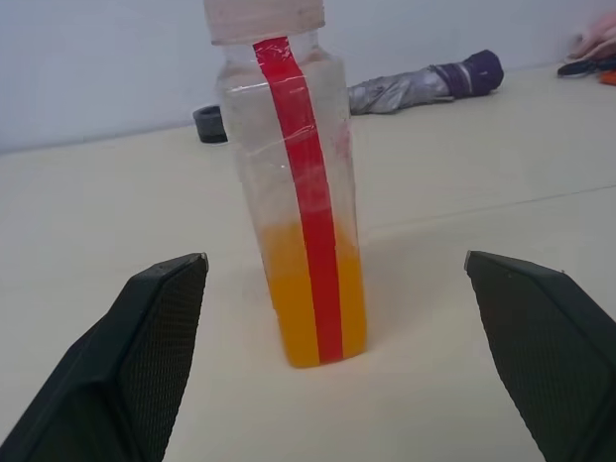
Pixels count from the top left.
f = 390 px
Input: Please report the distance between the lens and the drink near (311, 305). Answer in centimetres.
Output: About 17.1 centimetres
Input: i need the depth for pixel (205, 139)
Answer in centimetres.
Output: About 51.9 centimetres
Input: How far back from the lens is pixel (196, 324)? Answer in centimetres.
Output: About 9.5 centimetres
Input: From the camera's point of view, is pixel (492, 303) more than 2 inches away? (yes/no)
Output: Yes
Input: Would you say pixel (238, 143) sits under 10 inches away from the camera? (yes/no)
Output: Yes
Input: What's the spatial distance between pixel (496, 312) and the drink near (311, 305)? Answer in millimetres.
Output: About 92 millimetres
